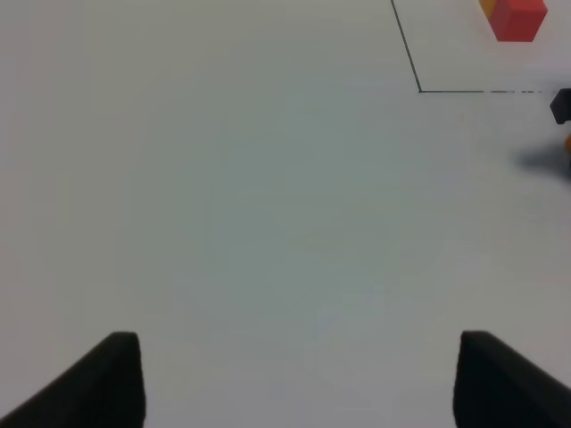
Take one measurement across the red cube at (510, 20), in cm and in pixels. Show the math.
True span ≈ 5.6 cm
Opposite edges: (490, 20), (542, 20)
Span in the image = 542 - 490 = 52 px
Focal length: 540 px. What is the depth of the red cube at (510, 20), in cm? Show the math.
Distance = focal length · true span / span in the image = 540 · 5.6 / 52 = 58.2 cm
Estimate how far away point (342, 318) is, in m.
0.38
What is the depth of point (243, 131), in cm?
48.6
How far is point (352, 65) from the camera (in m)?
0.56
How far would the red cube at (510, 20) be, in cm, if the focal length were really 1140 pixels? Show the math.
Distance = focal length · true span / span in the image = 1140 · 5.6 / 52 = 122.8 cm
